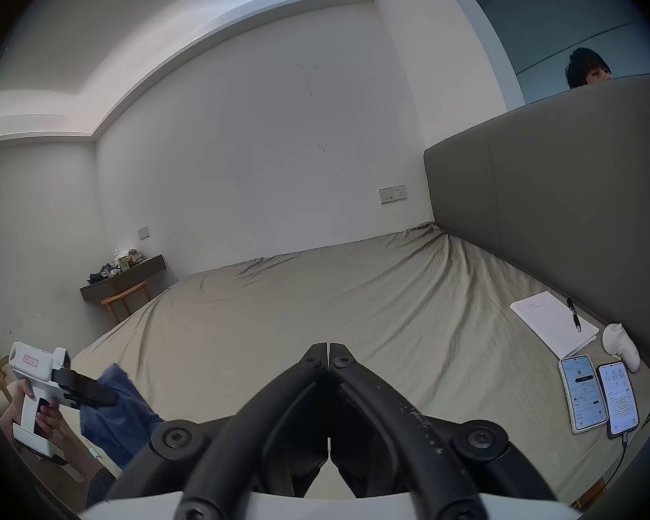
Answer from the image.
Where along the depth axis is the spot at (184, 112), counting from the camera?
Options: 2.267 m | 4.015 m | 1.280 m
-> 1.280 m
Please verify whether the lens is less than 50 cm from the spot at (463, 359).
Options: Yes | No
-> Yes
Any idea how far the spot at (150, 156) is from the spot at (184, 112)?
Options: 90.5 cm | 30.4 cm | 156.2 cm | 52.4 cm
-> 52.4 cm
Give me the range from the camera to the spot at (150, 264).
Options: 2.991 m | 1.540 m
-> 1.540 m
